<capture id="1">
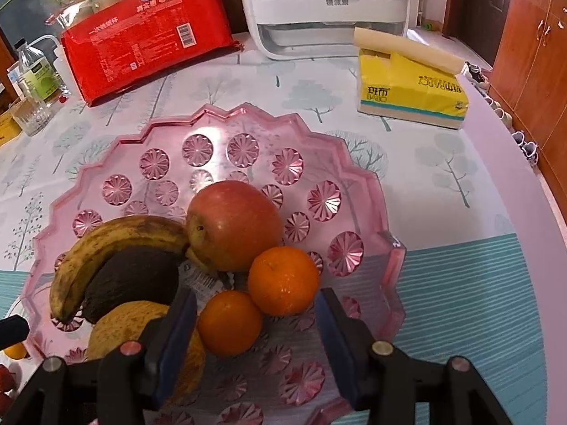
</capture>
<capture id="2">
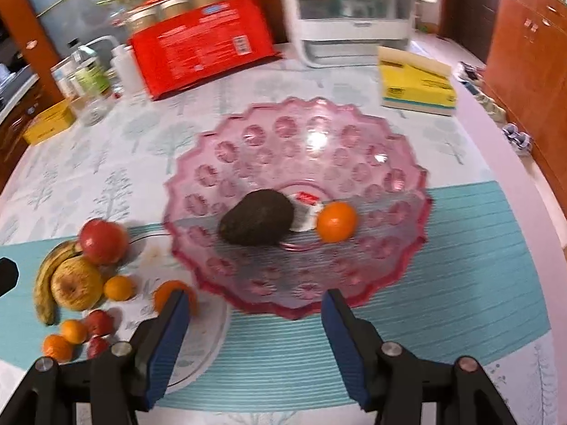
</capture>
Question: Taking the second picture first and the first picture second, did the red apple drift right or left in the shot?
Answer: Right

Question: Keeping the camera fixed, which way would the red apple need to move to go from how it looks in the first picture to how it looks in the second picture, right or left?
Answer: Left

